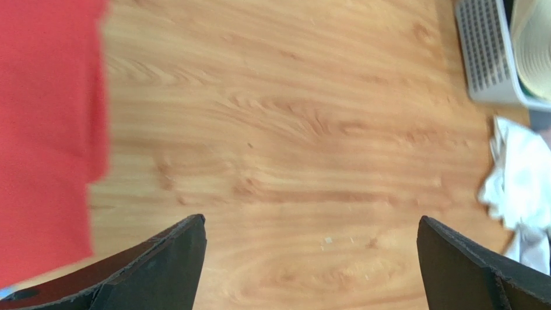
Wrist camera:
### Give the lateral move that would center the gripper on the red T-shirt @ (13, 114). [inches] Return JSON. Use signs: + is right.
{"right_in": -9.6}

### What is the projected distance from the fingertips to the red T-shirt @ (13, 114) along the approach direction, in inches? Return JSON.
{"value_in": 6.0}

